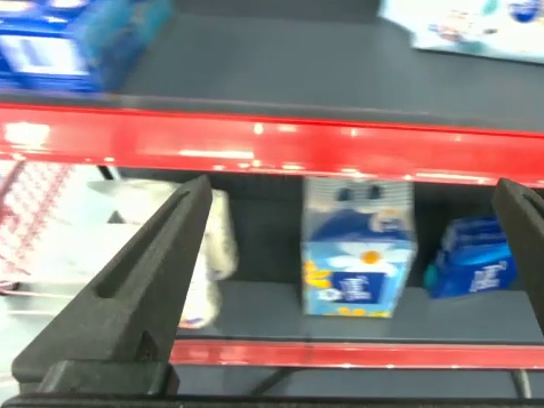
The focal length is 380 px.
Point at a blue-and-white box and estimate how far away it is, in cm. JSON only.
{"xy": [357, 260], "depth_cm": 48.3}
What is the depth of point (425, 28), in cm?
31.8
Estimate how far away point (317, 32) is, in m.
0.34
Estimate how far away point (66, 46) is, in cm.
22.2
